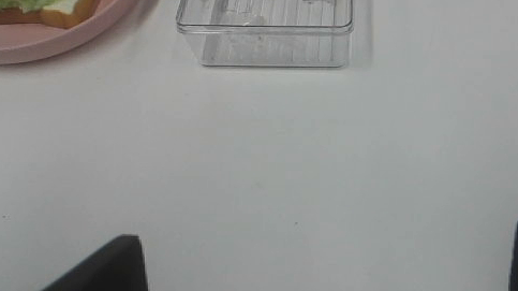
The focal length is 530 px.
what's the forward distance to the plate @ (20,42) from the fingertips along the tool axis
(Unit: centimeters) 34.7 cm
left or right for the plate left
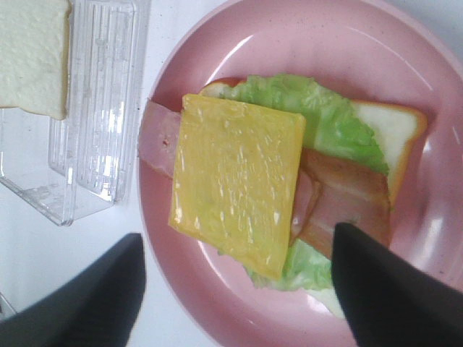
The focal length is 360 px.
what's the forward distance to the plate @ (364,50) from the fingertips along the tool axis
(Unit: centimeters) 8.2 cm
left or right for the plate right
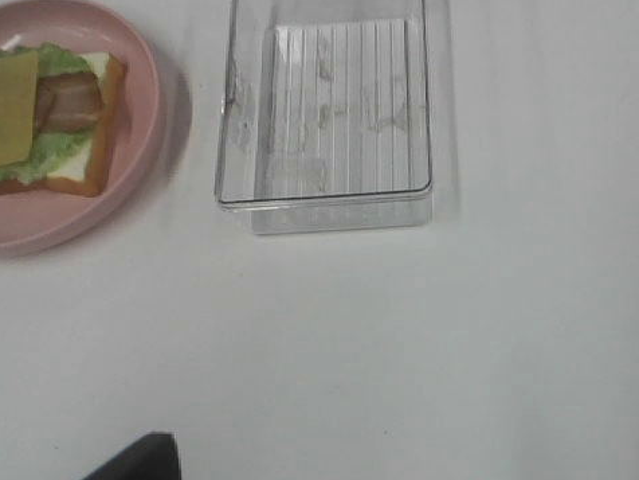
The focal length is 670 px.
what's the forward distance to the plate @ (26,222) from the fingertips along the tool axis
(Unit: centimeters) 34.7 cm
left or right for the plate left
